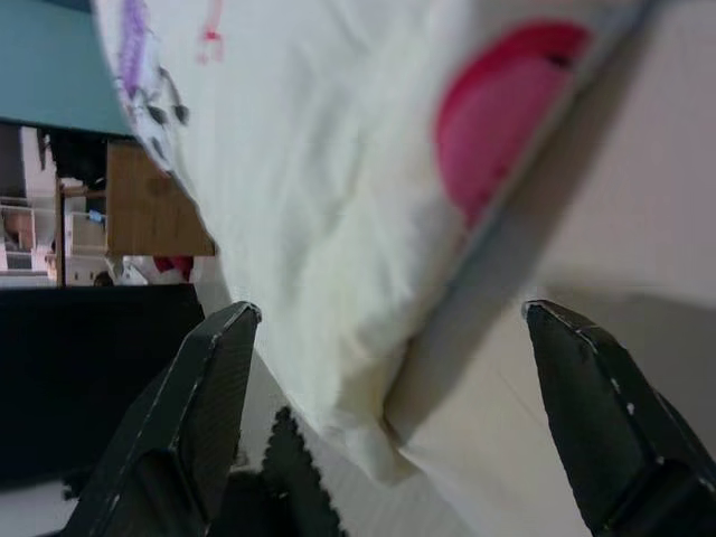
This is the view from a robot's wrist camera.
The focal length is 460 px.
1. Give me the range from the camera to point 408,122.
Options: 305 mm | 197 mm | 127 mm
127 mm
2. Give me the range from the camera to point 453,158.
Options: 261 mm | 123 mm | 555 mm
123 mm
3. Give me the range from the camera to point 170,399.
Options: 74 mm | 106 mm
74 mm
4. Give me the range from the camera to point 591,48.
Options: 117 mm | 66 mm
117 mm
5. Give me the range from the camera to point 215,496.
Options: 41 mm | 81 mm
81 mm
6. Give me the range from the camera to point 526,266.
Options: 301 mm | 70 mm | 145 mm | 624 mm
145 mm
